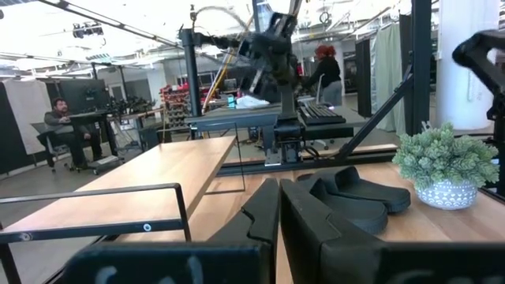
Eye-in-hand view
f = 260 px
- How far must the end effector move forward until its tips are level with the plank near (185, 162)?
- 27.2 centimeters
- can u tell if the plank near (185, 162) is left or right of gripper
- Left
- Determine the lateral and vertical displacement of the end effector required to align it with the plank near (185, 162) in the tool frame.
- Left: 12.1 centimeters, down: 10.9 centimeters
